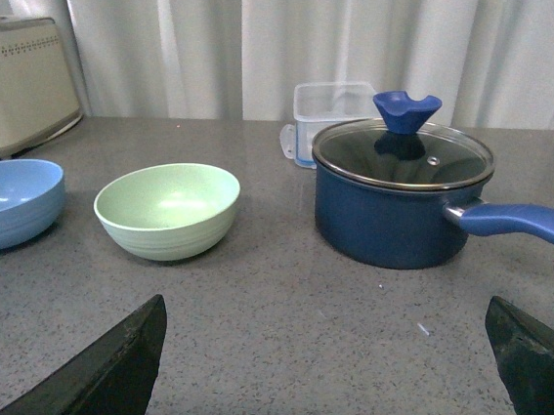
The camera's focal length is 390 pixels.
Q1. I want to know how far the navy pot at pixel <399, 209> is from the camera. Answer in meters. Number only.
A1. 0.31

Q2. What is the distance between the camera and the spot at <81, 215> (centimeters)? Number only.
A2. 45

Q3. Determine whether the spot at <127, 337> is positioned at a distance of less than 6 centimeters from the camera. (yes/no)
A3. no

